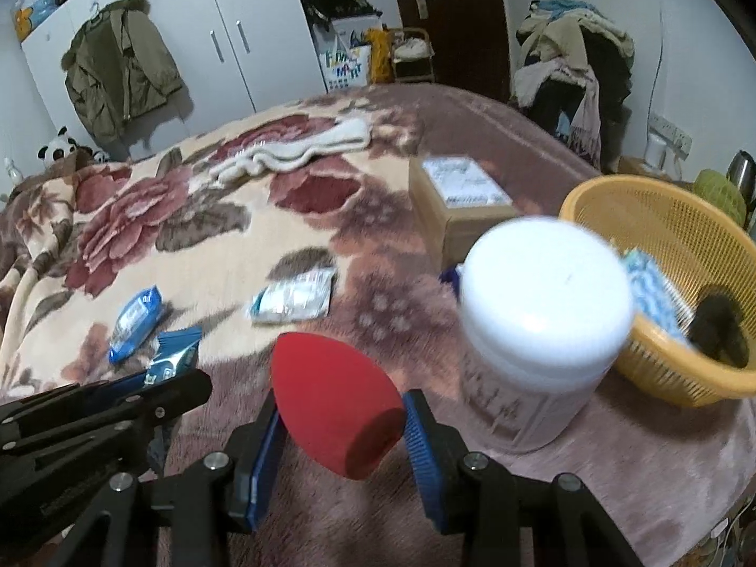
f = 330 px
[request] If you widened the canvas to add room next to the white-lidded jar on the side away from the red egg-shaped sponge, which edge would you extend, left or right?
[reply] Right.
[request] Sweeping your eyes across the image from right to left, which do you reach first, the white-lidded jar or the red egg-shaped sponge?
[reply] The white-lidded jar.
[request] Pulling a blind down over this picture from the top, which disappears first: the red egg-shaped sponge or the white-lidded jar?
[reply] The white-lidded jar.
